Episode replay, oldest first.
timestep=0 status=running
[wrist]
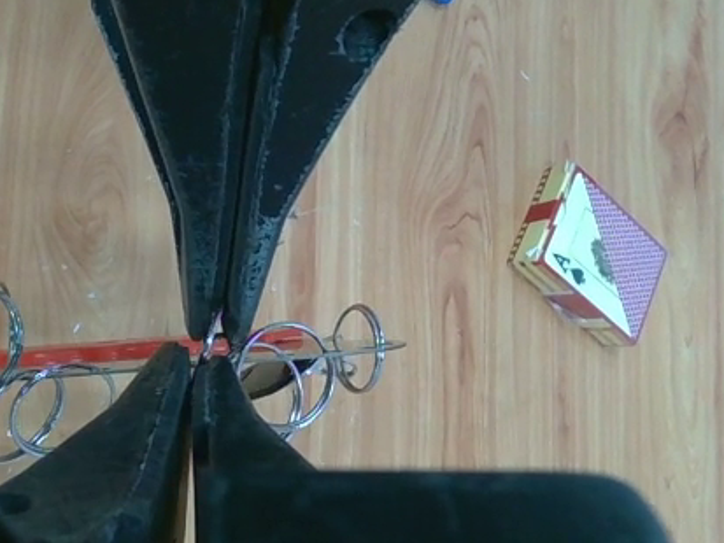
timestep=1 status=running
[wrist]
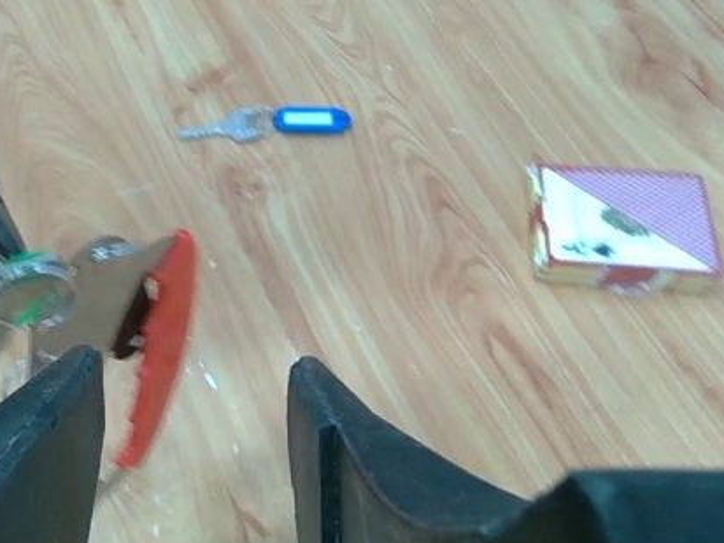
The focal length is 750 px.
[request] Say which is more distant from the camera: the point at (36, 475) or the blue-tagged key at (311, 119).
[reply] The blue-tagged key at (311, 119).
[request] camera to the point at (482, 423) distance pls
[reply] Approximately 15.4 inches.
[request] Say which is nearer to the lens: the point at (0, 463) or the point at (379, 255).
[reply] The point at (0, 463).
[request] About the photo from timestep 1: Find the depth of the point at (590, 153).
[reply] Approximately 19.1 inches.
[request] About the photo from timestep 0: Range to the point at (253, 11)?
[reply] Approximately 4.0 inches.
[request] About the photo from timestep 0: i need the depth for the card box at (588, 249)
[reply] Approximately 17.3 inches.
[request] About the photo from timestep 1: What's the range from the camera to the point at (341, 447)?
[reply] Approximately 3.7 inches.
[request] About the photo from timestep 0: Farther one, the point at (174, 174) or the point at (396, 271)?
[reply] The point at (396, 271).
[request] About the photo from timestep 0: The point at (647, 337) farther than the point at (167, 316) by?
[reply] Approximately 7.3 inches.
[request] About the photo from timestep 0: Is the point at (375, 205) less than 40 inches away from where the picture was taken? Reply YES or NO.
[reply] YES.
